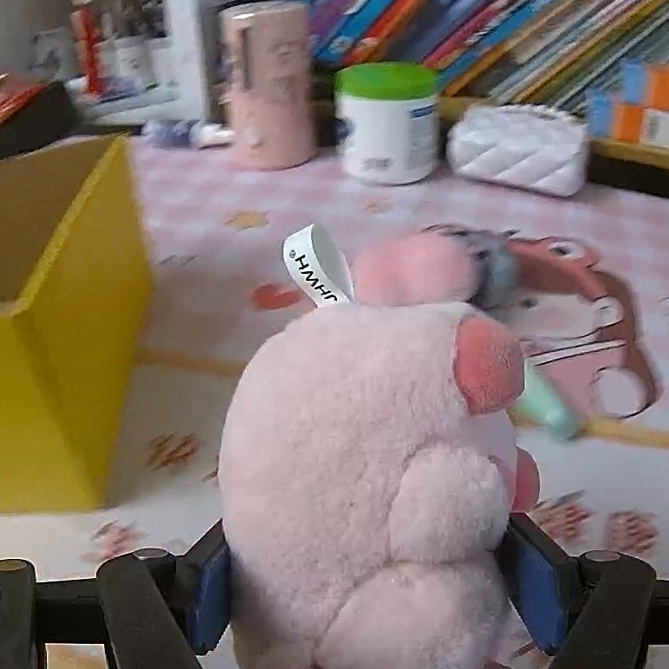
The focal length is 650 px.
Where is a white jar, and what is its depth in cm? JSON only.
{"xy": [388, 122], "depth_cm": 53.8}
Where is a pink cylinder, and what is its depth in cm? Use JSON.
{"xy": [263, 36], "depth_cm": 52.8}
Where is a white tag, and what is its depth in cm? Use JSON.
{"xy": [316, 263], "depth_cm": 13.6}
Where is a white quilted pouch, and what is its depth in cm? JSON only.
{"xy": [518, 146], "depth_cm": 54.1}
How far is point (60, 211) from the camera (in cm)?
40.1
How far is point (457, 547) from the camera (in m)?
0.11
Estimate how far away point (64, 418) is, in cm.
25.7
